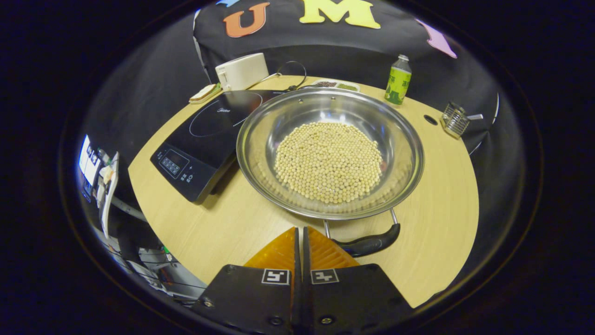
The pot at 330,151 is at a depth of 10 in.
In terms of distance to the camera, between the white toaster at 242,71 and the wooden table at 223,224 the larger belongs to the white toaster.
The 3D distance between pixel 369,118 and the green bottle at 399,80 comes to 9 in.
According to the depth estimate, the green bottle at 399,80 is 11 in from the camera.
